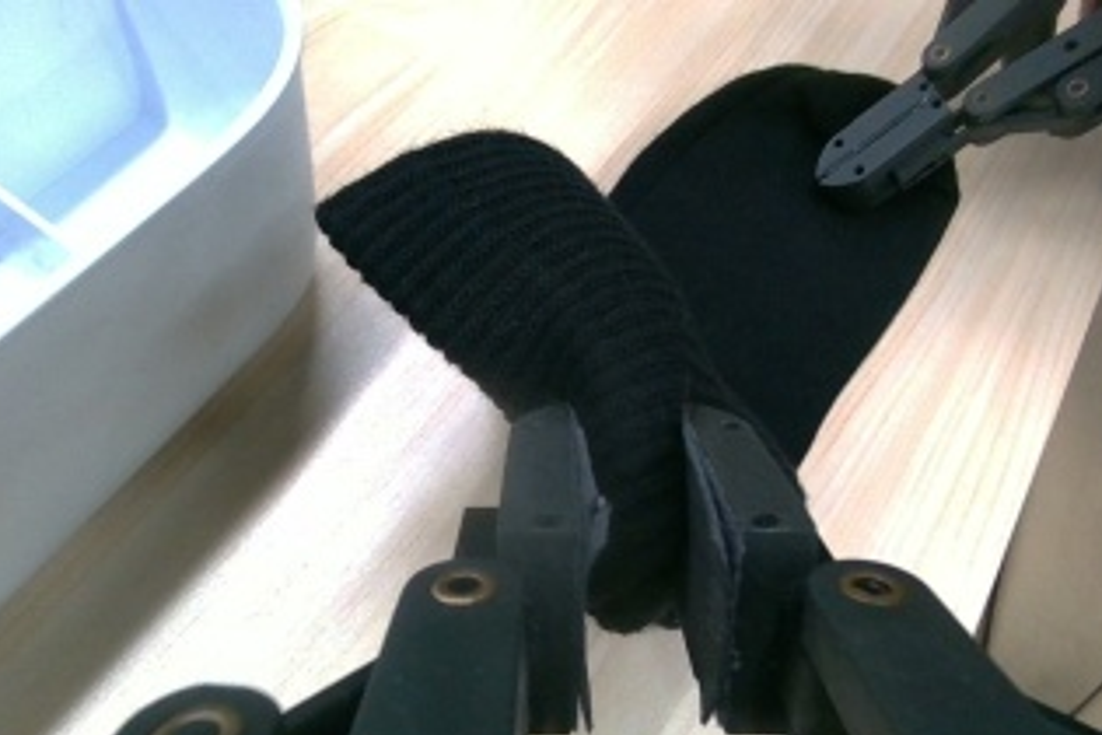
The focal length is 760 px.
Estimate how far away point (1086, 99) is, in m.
0.20
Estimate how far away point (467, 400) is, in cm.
20.1
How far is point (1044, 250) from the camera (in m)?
0.27
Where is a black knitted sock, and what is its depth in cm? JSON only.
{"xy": [795, 271], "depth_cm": 23.6}
